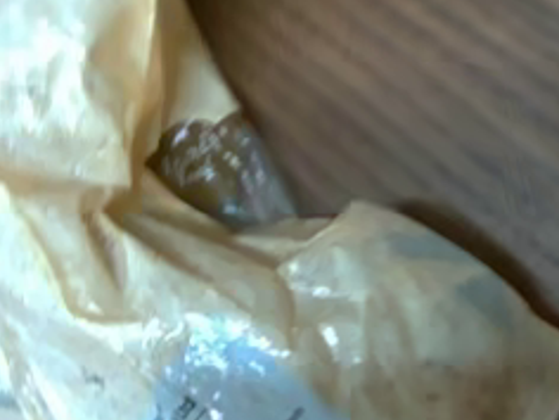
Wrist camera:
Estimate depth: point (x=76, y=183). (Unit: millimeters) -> 171 mm.
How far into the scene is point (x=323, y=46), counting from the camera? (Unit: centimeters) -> 19.6 cm.
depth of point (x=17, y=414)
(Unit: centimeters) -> 21.3 cm.
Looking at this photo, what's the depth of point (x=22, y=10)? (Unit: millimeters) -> 174 mm.
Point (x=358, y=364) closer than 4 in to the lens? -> Nope.
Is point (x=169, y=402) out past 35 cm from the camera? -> Nope.
